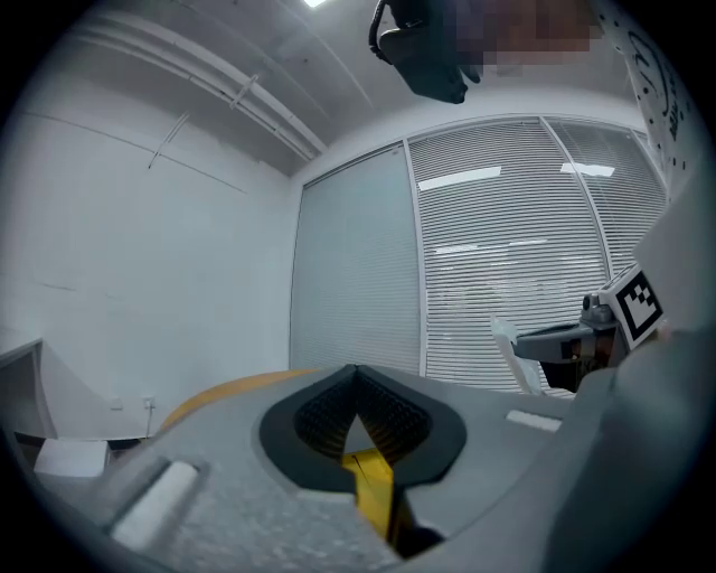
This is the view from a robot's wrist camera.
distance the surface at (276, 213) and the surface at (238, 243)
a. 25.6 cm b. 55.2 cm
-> b
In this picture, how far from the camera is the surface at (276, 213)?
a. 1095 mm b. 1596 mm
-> b
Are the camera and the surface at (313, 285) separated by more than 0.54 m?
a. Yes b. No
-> a
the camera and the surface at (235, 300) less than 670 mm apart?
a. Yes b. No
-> b
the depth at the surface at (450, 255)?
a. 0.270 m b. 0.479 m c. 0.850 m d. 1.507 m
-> c
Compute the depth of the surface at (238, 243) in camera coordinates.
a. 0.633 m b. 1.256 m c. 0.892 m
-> b
